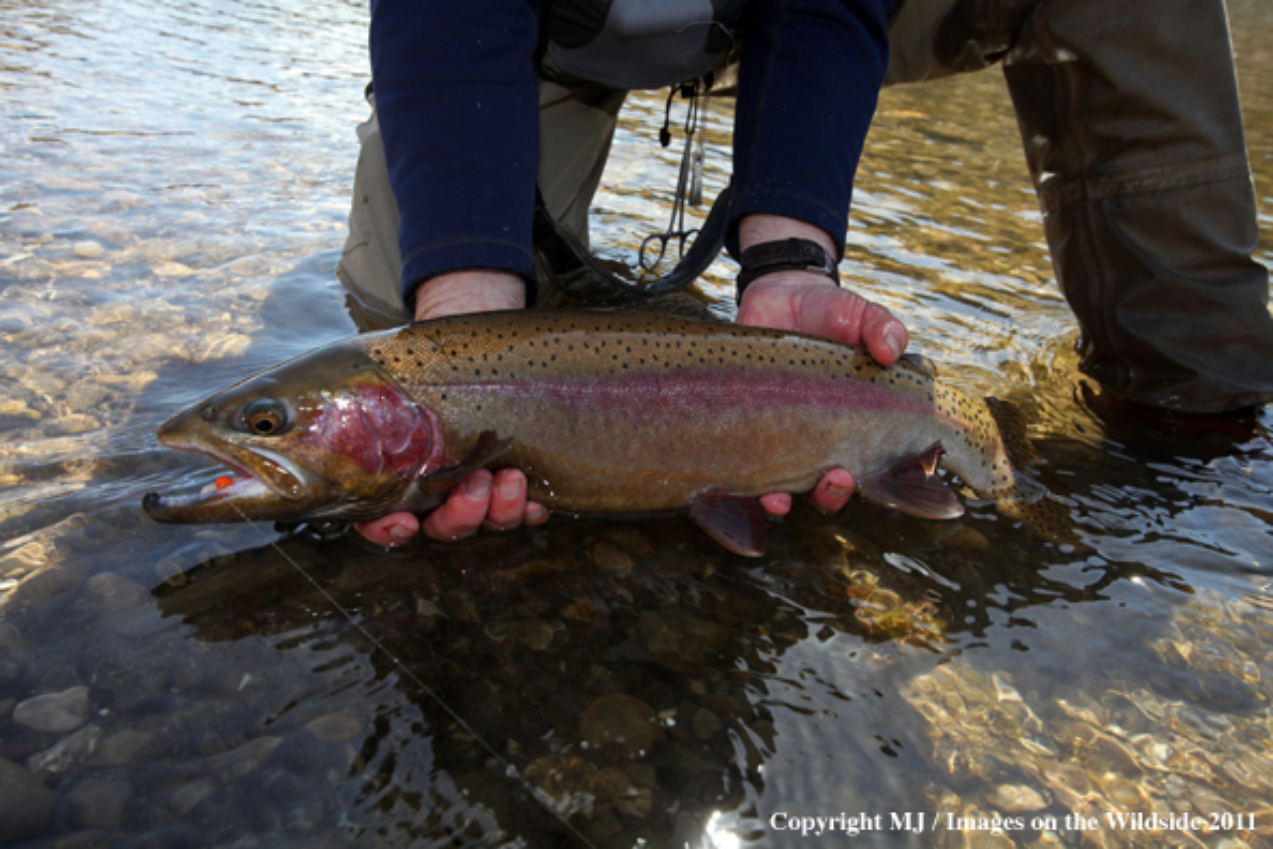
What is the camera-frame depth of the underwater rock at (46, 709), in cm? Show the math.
Edges: (12, 719), (89, 701)
Real span parallel to the image plane ~ 3.6 cm
Span in pixels = sqrt((89 - 12)**2 + (719 - 701)**2) = 79 px
Focal length ~ 920 px
Distance from the camera = focal length * real span / span in pixels = 920 * 3.6 / 79 = 41.9 cm
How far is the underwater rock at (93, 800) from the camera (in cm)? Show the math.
Edges: (57, 803), (126, 803)
Real span parallel to the image plane ~ 2.9 cm
Span in pixels = 126 - 57 = 69 px
Distance from the camera = focal length * real span / span in pixels = 920 * 2.9 / 69 = 38.7 cm
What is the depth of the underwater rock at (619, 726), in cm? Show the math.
Edges: (580, 727), (661, 727)
Real span parallel to the image plane ~ 4.0 cm
Span in pixels = 661 - 580 = 81 px
Distance from the camera = focal length * real span / span in pixels = 920 * 4.0 / 81 = 45.4 cm
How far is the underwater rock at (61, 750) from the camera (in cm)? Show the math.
Edges: (30, 769), (101, 730)
Real span parallel to the image plane ~ 3.6 cm
Span in pixels = sqrt((101 - 30)**2 + (769 - 730)**2) = 81 px
Distance from the camera = focal length * real span / span in pixels = 920 * 3.6 / 81 = 40.9 cm
